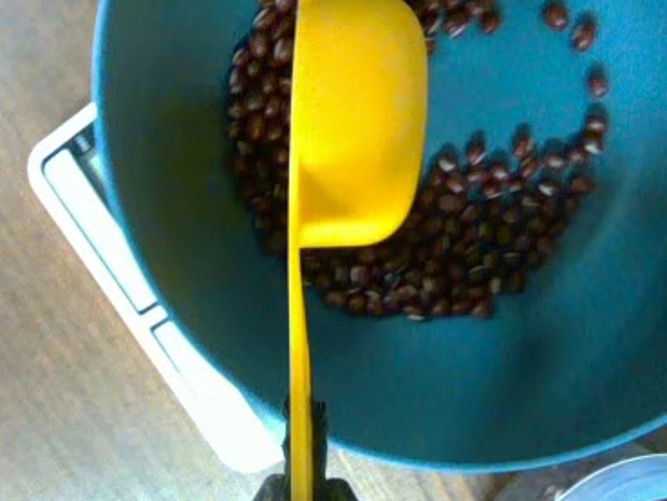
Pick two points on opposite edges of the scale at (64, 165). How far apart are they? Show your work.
True span: about 15.2 cm
Edge pixels: (54, 131), (248, 473)
Span in pixels = sqrt((248 - 54)^2 + (473 - 131)^2) = 393 px
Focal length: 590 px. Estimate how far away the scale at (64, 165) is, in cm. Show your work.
Distance from the camera = focal length * true span / span in pixels = 590 * 15.2 / 393 = 22.8 cm
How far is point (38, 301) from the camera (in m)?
0.244
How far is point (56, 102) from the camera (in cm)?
22.7
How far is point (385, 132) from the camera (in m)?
0.126
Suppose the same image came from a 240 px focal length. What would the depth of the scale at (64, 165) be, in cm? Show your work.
Distance from the camera = focal length * true span / span in pixels = 240 * 15.2 / 393 = 9.3 cm
